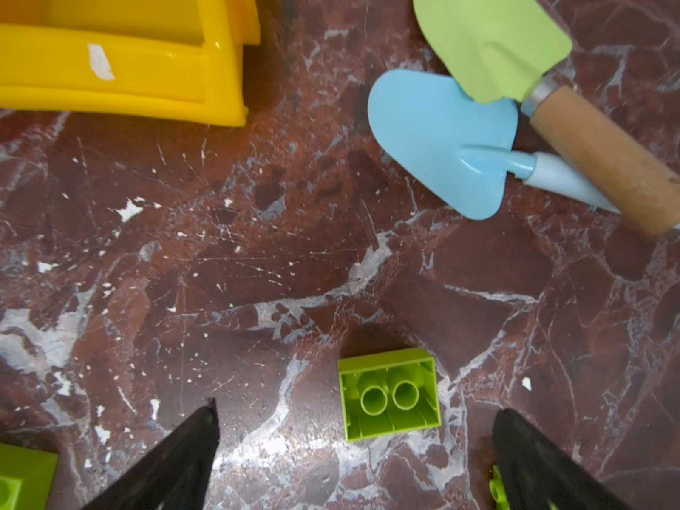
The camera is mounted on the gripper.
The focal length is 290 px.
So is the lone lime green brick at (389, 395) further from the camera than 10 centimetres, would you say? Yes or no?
Yes
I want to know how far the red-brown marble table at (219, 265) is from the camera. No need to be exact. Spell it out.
Sixteen centimetres
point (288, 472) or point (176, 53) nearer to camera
Point (176, 53)
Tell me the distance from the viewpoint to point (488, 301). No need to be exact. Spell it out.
Seventeen centimetres
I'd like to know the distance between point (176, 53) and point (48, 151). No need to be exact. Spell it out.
Ten centimetres
